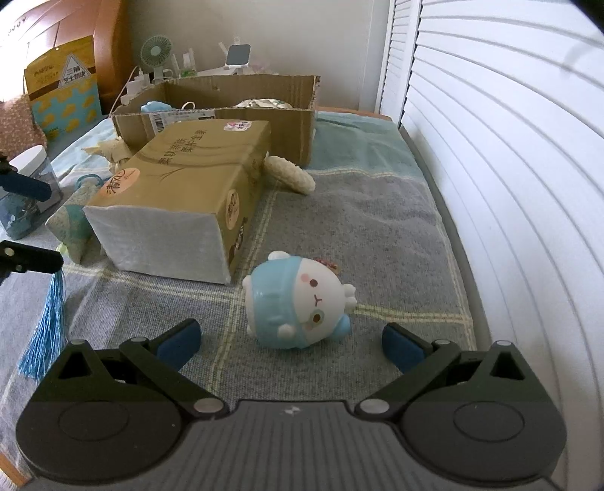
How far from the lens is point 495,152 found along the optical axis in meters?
0.168

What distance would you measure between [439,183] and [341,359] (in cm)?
23.9

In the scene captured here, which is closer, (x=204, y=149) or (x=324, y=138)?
(x=204, y=149)

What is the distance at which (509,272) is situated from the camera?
151mm

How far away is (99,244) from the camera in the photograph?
7.78 inches

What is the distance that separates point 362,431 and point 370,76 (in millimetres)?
1001

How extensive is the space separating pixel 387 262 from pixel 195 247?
0.411 ft

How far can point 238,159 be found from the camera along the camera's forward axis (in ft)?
0.555

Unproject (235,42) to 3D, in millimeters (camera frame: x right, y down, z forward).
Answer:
(-175, -670, 665)

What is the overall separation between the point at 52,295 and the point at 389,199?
28.6 cm

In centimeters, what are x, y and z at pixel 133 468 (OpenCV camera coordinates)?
(-2.8, 3.7, 3.4)

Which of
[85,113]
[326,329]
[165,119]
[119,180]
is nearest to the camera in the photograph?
[326,329]

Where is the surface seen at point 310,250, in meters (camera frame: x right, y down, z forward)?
(0.013, -0.007, 0.194)

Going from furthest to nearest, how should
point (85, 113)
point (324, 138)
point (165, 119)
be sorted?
point (85, 113) > point (324, 138) > point (165, 119)

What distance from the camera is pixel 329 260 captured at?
18.9 cm

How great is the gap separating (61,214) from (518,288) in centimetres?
32.8

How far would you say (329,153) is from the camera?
0.295m

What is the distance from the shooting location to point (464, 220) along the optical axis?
0.726 feet

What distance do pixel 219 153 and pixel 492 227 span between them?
206 millimetres

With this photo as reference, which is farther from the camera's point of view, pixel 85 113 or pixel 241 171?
pixel 85 113

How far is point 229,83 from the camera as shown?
1.076ft

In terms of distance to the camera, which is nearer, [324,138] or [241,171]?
[241,171]

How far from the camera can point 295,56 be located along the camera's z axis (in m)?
0.772
